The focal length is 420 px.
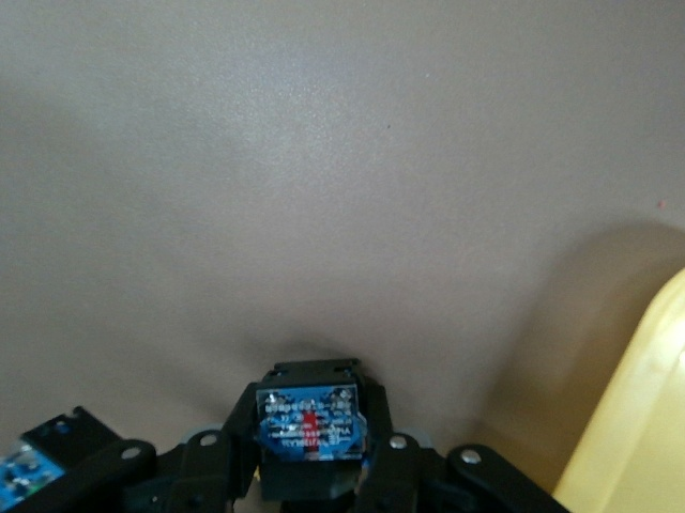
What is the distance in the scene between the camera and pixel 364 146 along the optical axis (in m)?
0.15

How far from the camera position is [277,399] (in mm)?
129

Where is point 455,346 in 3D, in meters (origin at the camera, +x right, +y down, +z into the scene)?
(0.040, 0.032, 0.151)

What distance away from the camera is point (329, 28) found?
0.491ft

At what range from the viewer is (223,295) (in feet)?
0.52

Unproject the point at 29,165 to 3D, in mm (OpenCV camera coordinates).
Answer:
(-124, -37, 161)

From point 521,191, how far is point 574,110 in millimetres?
33

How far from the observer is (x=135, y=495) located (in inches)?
3.99

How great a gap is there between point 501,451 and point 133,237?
16.0cm

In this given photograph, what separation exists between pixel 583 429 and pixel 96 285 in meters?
0.19

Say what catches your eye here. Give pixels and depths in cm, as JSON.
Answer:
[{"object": "blue underside", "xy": [311, 421], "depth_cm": 12.8}]

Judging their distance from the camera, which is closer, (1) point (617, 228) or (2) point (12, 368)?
(1) point (617, 228)

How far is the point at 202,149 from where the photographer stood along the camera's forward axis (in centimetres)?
15.6

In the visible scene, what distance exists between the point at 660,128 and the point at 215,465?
0.576 feet

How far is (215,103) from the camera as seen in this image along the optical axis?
154mm

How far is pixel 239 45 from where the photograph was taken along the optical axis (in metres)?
0.15
